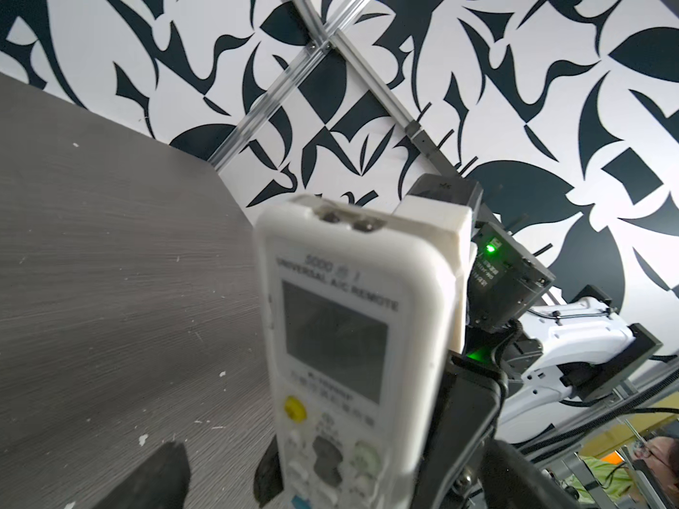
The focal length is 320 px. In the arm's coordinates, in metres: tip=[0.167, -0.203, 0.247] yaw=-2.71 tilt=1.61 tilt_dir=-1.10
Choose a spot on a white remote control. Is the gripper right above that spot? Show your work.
White remote control: at (356, 282)
Spot straight below the gripper: (328, 464)
Error right in the image ~ -0.037 m (measured parallel to the ground, though from here the point appears right of the landing spot)
Error up in the image ~ -0.005 m (measured parallel to the ground, though from here the point appears above the landing spot)
Image right, in the arm's axes = (cos(yaw), sin(yaw)) = (cos(-2.71), sin(-2.71)) = (-0.908, -0.418)
Image up, in the arm's axes = (-sin(yaw), cos(yaw)) = (0.418, -0.908)
Move = error right * image right + error up * image up = -0.037 * (-0.908, -0.418) + (-0.005) * (0.418, -0.908) = (0.032, 0.020) m
Target = tip + move = (0.167, -0.203) + (0.032, 0.020) = (0.199, -0.183) m
Distance to move = sqrt(0.032**2 + 0.020**2) = 0.038 m
Lined up (within 0.02 m)? 0.038 >= 0.02, so no
